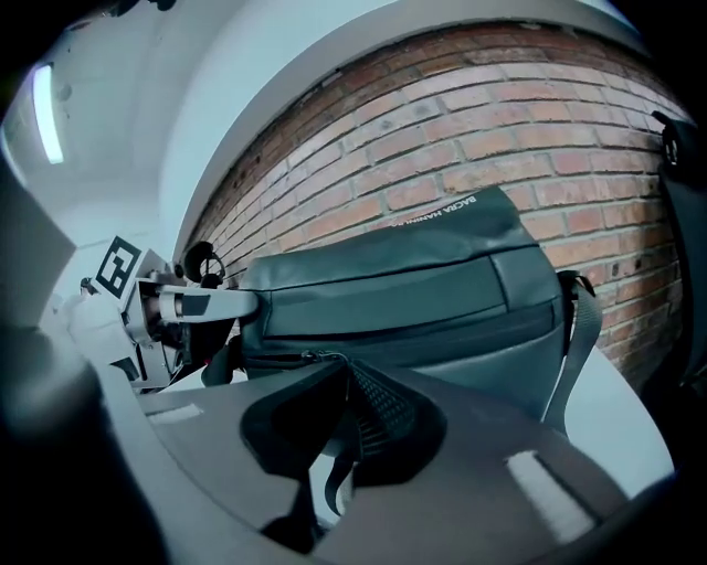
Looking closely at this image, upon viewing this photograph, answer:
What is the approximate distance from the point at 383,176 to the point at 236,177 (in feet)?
2.145

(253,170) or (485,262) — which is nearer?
(485,262)

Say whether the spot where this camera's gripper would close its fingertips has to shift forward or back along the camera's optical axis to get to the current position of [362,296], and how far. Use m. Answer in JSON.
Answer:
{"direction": "forward", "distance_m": 0.021}

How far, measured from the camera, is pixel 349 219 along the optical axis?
390 mm

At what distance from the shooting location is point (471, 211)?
11.7cm

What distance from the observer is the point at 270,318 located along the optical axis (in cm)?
15.2

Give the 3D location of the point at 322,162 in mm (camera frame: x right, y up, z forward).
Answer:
(-78, 311, 383)

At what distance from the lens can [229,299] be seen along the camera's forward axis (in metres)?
0.133

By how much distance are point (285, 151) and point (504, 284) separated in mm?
610

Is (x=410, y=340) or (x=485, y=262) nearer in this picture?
(x=485, y=262)

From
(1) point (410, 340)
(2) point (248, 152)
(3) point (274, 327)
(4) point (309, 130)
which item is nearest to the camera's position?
(1) point (410, 340)

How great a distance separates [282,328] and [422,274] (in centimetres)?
12.7

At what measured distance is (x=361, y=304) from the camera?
12.5 cm

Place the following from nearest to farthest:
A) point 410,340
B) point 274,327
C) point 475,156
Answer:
1. point 410,340
2. point 274,327
3. point 475,156

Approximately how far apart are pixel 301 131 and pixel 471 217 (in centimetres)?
53.1

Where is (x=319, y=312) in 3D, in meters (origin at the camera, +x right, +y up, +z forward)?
(-0.027, -0.027, 0.135)

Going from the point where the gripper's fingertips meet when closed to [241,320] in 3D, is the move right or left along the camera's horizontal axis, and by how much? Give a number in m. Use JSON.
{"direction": "left", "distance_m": 0.107}

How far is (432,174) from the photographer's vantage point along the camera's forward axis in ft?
0.919

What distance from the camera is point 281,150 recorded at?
1.414ft

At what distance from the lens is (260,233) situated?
569mm

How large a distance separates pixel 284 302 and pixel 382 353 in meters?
0.102

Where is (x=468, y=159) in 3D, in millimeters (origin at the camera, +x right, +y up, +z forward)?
(224, 232, 238)

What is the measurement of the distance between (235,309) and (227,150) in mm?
659

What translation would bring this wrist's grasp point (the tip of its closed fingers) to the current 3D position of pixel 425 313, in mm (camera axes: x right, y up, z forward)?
(56, 31, -3)

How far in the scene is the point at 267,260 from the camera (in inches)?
7.72

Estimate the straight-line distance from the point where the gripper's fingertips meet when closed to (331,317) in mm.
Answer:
34

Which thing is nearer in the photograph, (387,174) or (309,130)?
(387,174)
